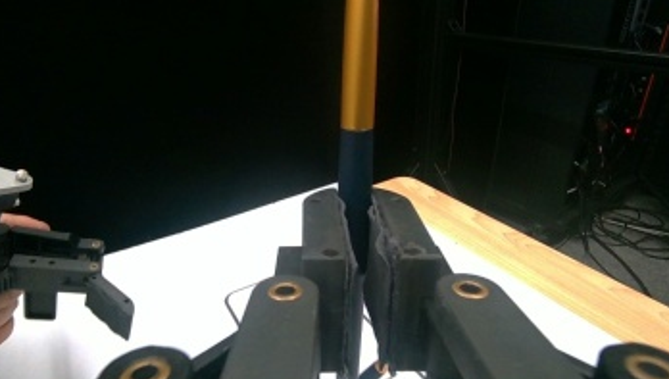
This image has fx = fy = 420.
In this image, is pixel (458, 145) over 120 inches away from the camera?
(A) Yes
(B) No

(B)

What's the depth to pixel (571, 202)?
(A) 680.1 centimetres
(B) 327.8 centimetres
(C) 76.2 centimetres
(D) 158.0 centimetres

(D)

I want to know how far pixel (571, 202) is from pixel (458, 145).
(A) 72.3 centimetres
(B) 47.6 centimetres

(B)

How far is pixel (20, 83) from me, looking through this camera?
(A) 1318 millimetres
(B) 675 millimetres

(B)

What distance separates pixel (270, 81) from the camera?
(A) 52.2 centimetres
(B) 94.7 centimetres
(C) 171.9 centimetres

(B)

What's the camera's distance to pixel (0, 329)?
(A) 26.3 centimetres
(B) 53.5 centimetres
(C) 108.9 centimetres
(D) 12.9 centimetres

(A)

